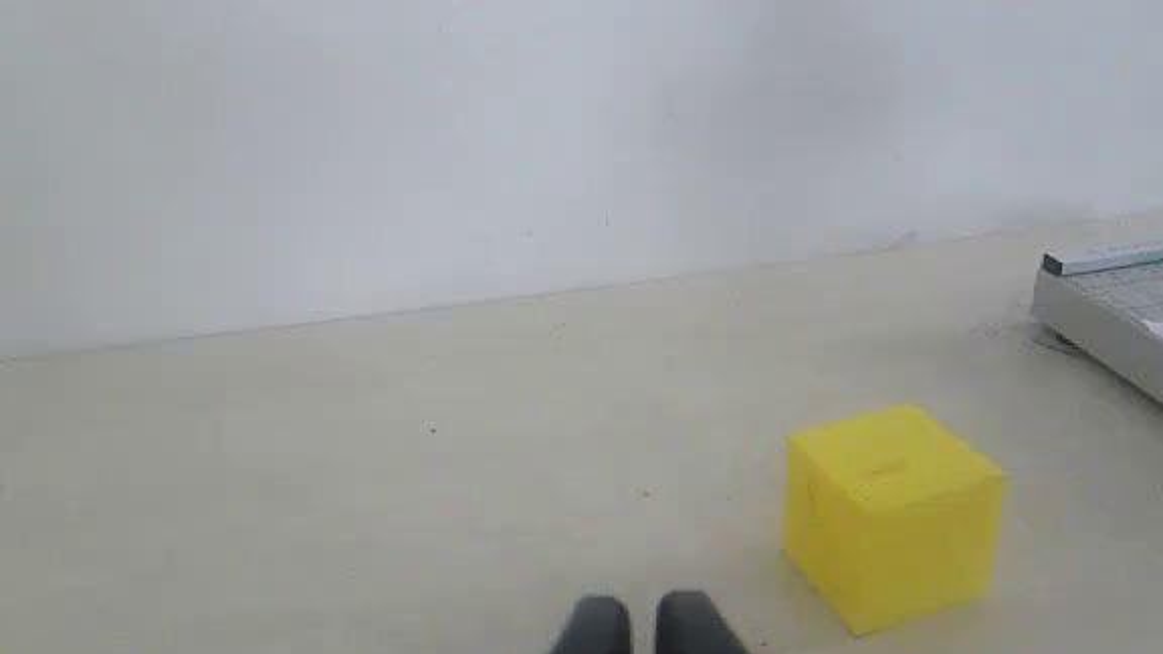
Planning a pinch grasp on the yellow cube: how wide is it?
0.092 m

